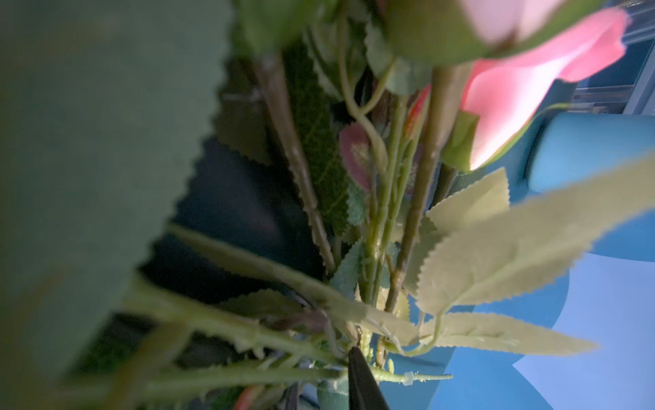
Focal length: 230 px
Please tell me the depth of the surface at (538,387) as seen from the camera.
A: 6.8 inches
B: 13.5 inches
B
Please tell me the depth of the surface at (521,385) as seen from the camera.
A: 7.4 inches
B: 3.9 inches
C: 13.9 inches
C
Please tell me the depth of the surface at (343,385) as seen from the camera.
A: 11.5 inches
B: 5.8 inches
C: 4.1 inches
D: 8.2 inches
C
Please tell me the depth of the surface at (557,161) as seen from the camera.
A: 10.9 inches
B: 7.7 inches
A
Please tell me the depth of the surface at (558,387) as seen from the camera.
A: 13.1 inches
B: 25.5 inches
A
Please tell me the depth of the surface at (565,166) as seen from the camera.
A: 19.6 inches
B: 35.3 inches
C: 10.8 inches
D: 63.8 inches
C
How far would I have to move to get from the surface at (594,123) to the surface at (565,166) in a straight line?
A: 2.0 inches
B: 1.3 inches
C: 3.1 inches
A
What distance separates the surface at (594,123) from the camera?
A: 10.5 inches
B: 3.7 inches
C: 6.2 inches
A
